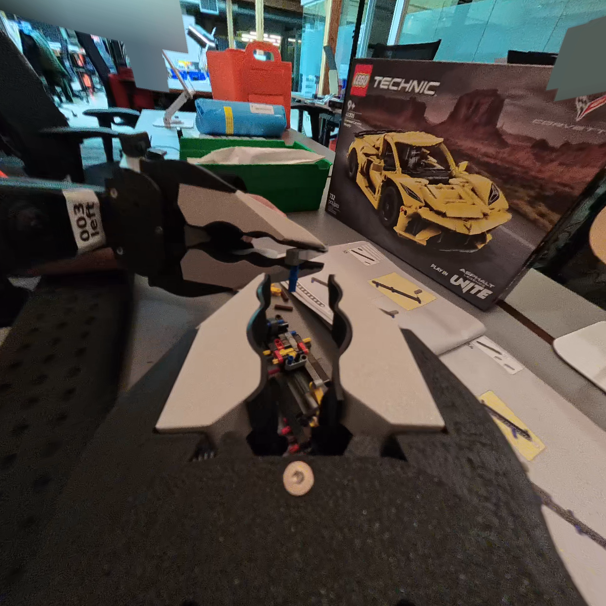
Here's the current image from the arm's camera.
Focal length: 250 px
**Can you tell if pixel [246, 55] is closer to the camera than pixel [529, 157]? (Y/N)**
N

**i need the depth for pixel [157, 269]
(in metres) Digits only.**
0.184

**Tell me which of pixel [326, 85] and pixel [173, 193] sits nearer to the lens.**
pixel [173, 193]

